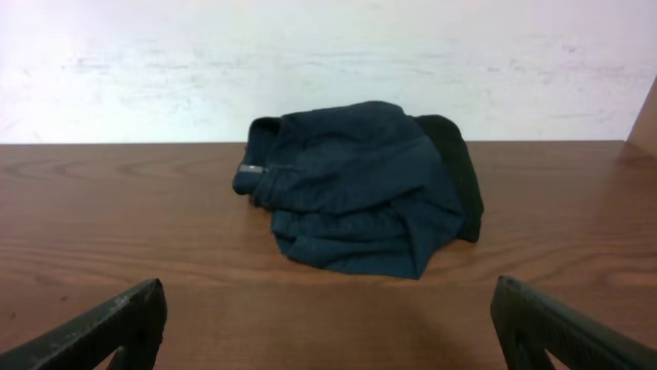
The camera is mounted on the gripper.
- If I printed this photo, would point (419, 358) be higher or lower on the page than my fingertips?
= lower
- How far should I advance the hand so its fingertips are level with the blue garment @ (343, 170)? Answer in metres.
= 0.304
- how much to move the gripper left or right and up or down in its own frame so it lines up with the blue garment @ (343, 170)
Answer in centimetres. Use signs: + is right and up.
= (+2.0, -8.2)
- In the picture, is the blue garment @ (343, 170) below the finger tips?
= no
